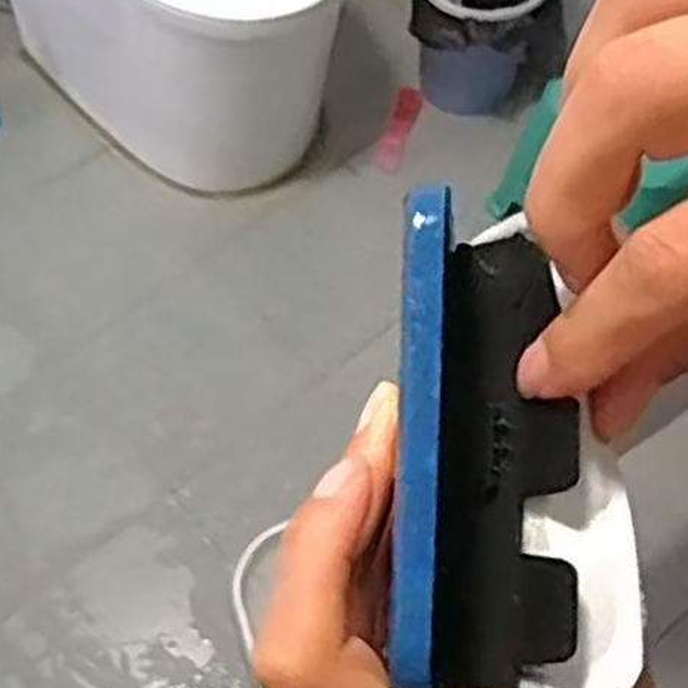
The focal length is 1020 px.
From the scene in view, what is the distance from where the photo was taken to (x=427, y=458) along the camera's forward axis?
19.9cm

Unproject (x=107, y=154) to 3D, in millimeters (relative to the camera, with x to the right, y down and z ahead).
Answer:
(-378, -301, 1628)

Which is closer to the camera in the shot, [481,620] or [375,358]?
[481,620]

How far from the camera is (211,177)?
1.599 metres

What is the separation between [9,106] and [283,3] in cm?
55.6

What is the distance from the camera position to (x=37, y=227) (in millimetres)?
1572

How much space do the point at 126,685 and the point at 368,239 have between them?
0.745 metres

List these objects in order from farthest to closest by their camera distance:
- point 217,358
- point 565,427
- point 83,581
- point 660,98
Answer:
point 217,358, point 83,581, point 565,427, point 660,98

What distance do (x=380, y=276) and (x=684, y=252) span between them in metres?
1.378

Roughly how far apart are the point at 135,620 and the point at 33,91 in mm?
870

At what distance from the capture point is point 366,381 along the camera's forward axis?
128.9 cm

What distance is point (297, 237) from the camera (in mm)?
1569

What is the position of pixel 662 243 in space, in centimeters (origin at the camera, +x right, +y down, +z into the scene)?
(5.6, -1.8, 18.9)

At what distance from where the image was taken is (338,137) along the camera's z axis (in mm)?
1646

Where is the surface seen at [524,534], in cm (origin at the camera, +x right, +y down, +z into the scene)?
(3.9, 4.1, 22.1)

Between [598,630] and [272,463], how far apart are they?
1199mm

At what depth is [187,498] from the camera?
135.1 cm

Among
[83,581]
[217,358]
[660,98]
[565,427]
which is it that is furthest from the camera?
[217,358]

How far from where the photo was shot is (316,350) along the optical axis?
1.506 meters

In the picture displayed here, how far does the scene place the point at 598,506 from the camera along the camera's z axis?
0.737 ft

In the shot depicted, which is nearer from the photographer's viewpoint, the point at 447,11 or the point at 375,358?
the point at 375,358

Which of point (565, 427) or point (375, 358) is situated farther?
point (375, 358)

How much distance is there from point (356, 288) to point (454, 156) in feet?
1.030
